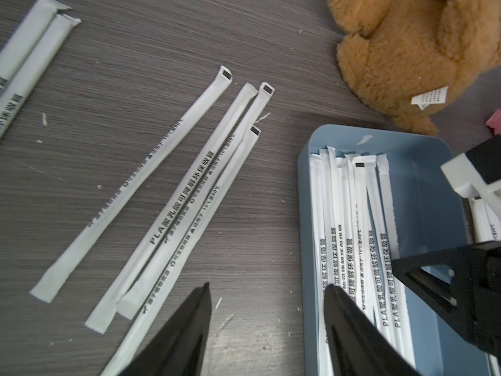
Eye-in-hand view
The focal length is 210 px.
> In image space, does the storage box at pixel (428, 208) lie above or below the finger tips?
above
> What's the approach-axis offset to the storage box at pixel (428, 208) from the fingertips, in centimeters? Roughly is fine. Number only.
15
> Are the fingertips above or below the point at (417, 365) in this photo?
above
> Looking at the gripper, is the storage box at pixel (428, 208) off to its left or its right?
right
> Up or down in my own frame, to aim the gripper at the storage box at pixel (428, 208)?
down
